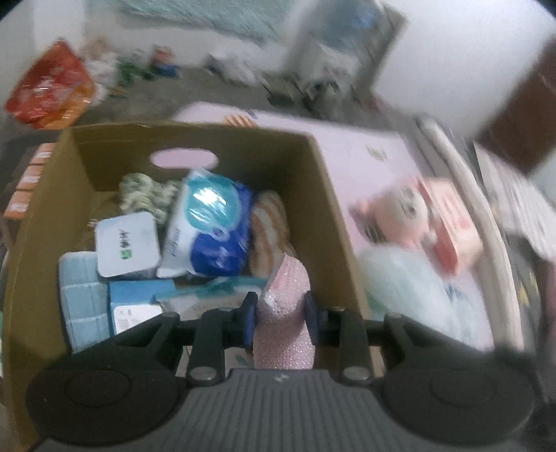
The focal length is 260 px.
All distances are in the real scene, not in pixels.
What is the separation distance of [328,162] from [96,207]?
1.290 feet

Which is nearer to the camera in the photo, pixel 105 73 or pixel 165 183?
pixel 165 183

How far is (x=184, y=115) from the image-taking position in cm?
42.9

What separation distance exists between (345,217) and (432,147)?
1.161 feet

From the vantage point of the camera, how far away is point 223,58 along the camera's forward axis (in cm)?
130.0

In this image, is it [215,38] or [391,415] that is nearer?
[391,415]

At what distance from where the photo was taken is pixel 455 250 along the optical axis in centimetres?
36.8

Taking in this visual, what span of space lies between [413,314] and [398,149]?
458 millimetres

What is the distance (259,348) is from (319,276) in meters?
0.134

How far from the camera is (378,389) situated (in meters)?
0.050

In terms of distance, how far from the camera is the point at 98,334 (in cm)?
17.6

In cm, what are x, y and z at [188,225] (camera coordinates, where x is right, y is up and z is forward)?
(-9.5, 0.9, 25.2)

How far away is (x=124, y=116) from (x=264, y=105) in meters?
0.752

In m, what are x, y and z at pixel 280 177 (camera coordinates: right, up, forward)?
(-0.001, 0.074, 0.331)

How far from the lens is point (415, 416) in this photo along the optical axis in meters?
0.038

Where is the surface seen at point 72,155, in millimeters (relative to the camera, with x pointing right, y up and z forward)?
(-235, 89, 208)

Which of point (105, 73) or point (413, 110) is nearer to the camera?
point (105, 73)

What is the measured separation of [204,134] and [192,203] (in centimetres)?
7.7

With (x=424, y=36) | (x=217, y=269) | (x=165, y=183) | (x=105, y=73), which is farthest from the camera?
(x=424, y=36)

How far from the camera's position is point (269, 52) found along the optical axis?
1.374 metres

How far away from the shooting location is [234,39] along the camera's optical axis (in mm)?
1246

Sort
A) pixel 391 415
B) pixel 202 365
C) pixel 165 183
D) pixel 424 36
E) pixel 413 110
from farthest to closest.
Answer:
pixel 413 110 > pixel 424 36 > pixel 165 183 > pixel 202 365 > pixel 391 415

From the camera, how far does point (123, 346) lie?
0.061 m
